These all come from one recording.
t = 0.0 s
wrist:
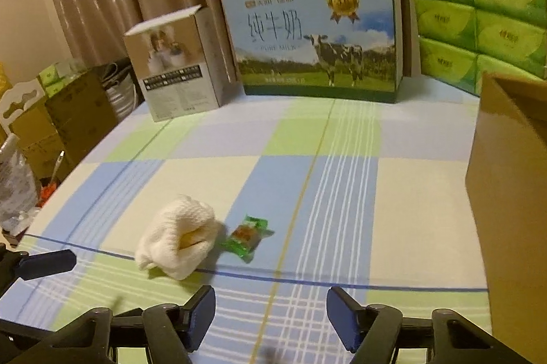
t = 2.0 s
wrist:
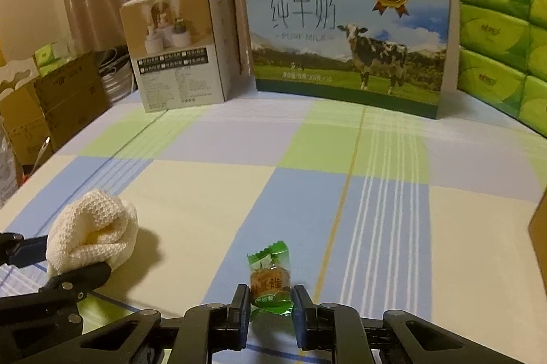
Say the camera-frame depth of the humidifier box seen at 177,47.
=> 0.369 m
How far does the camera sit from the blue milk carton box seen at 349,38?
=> 0.334 m
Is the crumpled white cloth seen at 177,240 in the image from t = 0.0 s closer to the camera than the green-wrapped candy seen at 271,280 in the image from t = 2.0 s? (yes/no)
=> No
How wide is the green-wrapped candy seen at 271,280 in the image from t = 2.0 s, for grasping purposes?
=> 0.020 m
